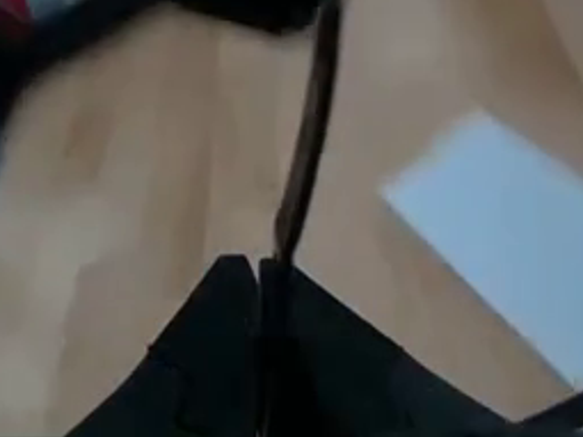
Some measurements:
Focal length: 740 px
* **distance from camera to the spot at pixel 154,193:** 40.6 cm
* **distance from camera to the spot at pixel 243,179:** 37.2 cm
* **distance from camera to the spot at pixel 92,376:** 34.5 cm
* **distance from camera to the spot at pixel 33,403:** 35.6 cm
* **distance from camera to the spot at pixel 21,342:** 38.9 cm
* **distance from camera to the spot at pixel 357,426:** 6.4 cm
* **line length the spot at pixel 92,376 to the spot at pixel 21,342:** 6.8 cm
